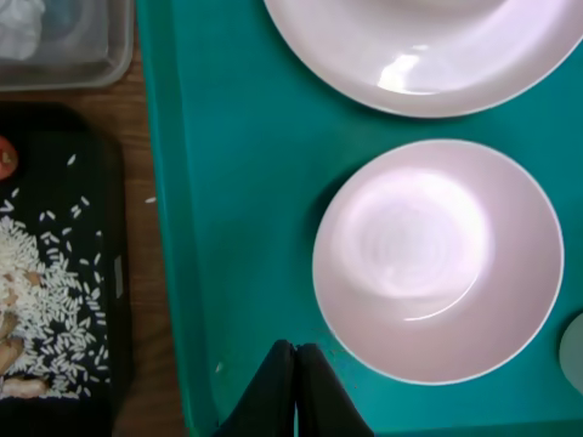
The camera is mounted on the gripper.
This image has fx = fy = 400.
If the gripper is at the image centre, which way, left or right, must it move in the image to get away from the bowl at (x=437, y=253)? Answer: Left
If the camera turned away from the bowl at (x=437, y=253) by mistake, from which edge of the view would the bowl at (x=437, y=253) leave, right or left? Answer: Right
